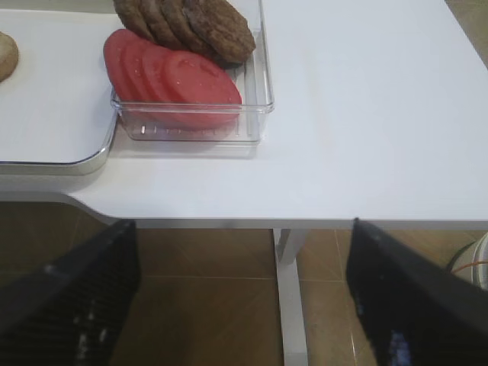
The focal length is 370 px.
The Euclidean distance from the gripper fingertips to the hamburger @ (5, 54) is 14.2 inches.
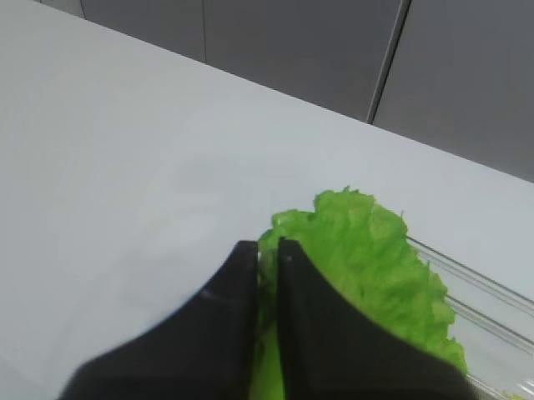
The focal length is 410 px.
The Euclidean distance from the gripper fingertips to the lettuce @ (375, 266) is 1.9 inches.
